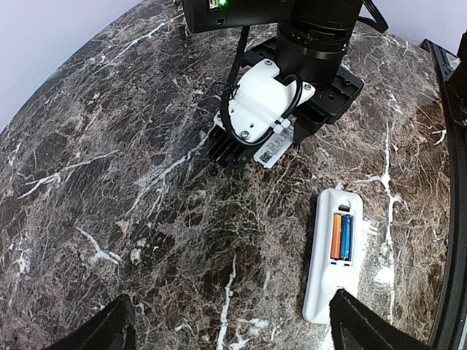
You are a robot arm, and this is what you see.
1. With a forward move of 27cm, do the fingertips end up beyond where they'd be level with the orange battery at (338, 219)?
yes
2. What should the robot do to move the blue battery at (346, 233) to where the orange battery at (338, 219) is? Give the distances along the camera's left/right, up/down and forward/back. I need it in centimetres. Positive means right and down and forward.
(-0.6, -1.3, 0.7)
